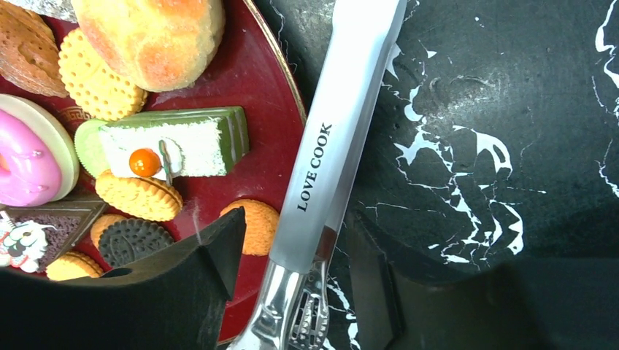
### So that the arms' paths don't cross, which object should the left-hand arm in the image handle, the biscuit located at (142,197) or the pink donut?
the pink donut

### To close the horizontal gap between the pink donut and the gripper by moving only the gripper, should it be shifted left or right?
left

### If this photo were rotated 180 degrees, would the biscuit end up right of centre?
yes

